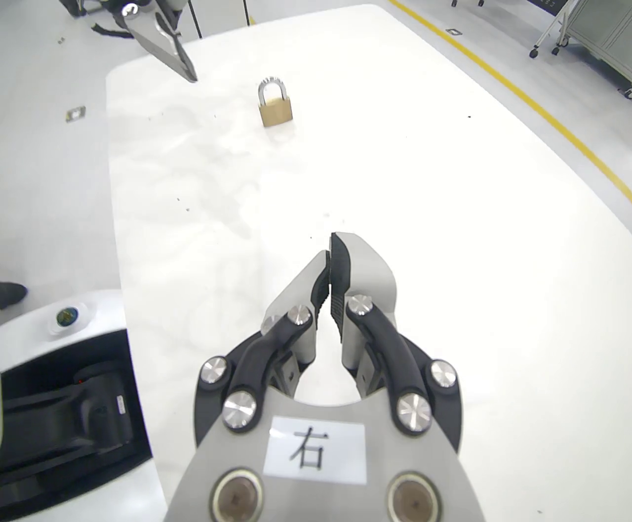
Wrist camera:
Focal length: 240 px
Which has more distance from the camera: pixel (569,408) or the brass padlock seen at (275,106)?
brass padlock seen at (275,106)
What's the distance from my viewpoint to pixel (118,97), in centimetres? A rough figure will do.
40
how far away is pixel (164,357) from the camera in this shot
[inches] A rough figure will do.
9
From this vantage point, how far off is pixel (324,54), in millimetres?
417
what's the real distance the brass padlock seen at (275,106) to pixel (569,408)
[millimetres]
470
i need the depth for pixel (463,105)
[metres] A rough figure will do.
0.35
